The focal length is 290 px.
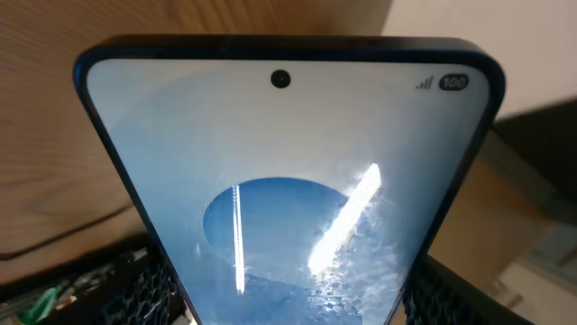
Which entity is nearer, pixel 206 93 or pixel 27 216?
pixel 206 93

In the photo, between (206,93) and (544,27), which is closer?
(206,93)

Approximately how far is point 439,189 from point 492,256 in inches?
41.75

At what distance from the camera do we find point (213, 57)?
5.0 centimetres

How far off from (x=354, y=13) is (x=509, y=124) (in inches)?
20.73

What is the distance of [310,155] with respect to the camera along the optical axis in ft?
0.202

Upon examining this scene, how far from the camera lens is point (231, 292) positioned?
0.296ft

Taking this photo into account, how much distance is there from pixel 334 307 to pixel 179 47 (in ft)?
0.277

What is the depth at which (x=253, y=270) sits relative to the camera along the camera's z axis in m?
0.083

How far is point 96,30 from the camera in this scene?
0.192 metres

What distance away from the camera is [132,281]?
71mm

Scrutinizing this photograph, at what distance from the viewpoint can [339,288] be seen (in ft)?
0.282

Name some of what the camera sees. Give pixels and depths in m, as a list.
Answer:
- phone (297, 181): 0.065 m

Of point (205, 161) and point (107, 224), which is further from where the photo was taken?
point (107, 224)

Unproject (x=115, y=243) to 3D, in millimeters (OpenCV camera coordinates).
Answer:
(-309, 142, 513)

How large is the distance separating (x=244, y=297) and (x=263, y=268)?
0.055 feet

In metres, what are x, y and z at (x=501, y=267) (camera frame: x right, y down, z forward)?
(0.649, 0.322, 0.891)

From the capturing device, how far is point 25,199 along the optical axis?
0.869 ft
